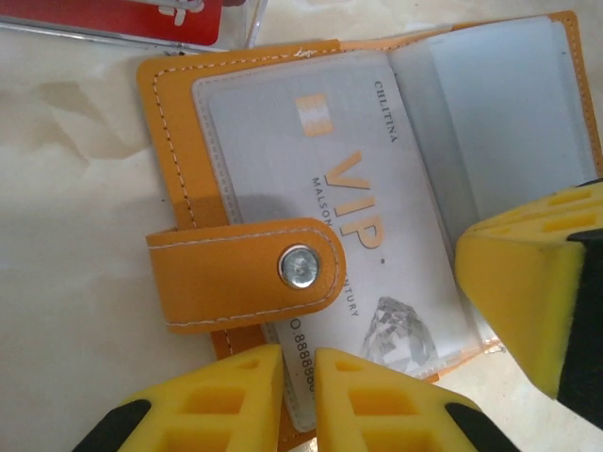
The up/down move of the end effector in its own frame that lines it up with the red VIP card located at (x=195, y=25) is 0.077 m up.
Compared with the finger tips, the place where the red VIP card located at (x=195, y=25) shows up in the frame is higher.
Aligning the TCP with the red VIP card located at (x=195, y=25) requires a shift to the left.
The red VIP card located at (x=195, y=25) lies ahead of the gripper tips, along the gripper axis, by 0.034 m.
